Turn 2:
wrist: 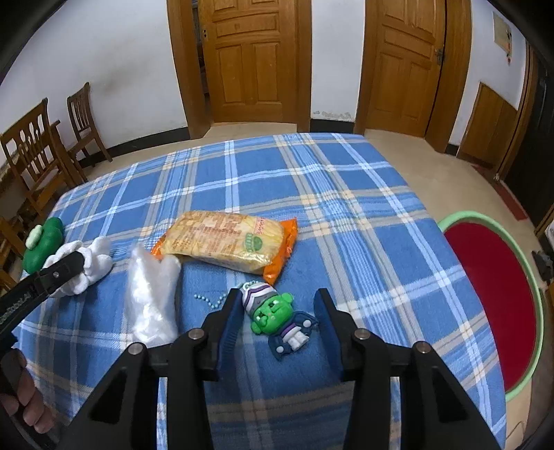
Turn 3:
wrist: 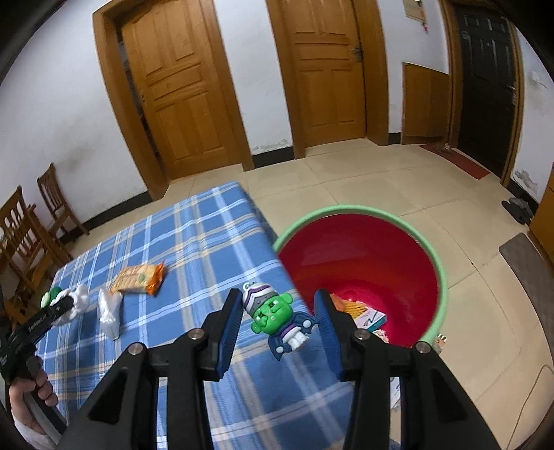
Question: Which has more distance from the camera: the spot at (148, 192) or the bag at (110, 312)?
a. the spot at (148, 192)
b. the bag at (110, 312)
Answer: a. the spot at (148, 192)

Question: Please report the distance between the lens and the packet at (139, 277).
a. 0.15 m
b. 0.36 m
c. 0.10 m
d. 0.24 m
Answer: d. 0.24 m

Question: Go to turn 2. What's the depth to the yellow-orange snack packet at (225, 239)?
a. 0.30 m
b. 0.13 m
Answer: b. 0.13 m

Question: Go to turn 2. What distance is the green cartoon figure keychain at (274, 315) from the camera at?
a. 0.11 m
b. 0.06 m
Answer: a. 0.11 m

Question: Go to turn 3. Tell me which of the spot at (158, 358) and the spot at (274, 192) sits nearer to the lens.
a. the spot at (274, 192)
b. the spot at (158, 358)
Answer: b. the spot at (158, 358)

